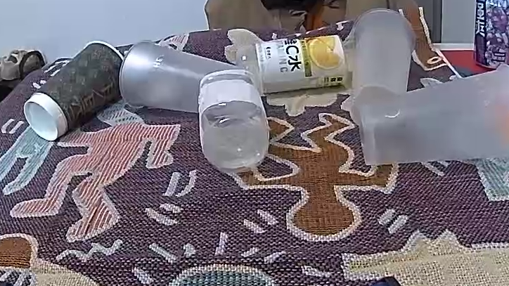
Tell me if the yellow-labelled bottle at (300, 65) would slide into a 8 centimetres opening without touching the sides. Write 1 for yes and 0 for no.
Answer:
1
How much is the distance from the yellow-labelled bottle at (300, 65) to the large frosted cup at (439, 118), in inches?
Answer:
~7.7 inches.
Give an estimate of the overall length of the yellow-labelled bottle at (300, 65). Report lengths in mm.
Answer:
~121 millimetres.
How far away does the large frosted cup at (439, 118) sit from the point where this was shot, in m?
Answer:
~0.331 metres.
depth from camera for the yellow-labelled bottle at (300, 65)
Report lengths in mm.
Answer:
~489 millimetres.
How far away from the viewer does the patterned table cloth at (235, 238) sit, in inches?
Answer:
~12.8 inches.
